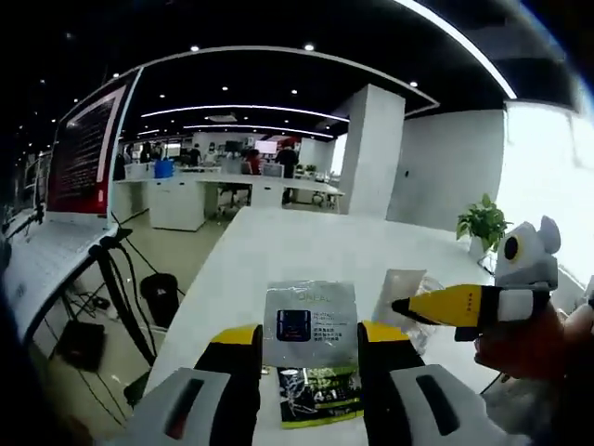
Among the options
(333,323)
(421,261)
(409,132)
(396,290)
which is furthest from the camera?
(409,132)

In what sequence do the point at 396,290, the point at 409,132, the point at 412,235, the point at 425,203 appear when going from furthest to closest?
the point at 409,132, the point at 425,203, the point at 412,235, the point at 396,290

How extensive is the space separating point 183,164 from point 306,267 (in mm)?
5115

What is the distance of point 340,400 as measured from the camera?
19.6 cm

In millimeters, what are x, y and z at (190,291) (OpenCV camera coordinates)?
(-255, 126, 367)

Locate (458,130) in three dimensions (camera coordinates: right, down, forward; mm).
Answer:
(2232, -1514, 1894)

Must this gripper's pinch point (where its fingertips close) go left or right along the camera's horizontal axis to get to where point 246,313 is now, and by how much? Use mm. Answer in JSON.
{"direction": "left", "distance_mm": 113}

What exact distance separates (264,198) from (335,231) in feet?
5.44

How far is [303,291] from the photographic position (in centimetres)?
12.6

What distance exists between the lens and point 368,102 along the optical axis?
2.27 metres

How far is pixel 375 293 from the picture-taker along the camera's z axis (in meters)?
0.47

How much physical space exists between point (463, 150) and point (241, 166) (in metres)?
4.05

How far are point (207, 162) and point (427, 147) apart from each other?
4907 mm

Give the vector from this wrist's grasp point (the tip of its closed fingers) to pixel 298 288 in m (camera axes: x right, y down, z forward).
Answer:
(-0.003, -0.014, 0.003)

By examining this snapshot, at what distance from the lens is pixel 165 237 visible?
2.11 meters

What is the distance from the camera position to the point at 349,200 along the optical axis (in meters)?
2.80

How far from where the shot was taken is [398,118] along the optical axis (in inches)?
93.56

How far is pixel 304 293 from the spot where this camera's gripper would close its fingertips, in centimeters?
1.2

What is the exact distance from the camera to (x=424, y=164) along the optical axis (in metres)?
2.68

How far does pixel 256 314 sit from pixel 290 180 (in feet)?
9.34

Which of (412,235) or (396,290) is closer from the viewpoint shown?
(396,290)

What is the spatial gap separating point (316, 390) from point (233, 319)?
198mm

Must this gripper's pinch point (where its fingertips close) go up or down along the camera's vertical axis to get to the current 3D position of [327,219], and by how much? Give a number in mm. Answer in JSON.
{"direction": "up", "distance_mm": 131}

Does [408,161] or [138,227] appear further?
[408,161]

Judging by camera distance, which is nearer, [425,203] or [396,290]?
[396,290]

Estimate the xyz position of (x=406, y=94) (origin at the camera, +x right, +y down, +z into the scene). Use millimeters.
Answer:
(1650, -2308, 2300)

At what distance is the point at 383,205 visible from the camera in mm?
2856
